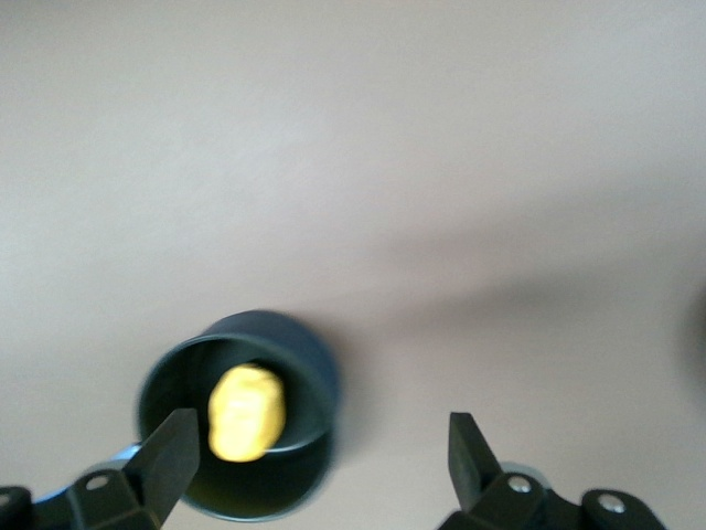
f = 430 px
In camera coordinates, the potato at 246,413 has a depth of 35.4 centimetres.
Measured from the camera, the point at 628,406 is 40.0 centimetres away.
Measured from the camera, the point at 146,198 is 40.6 centimetres away.
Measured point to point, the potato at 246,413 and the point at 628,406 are 35.2 centimetres apart.
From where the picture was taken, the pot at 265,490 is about 38.0 centimetres away.
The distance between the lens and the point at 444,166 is 37.6 centimetres.
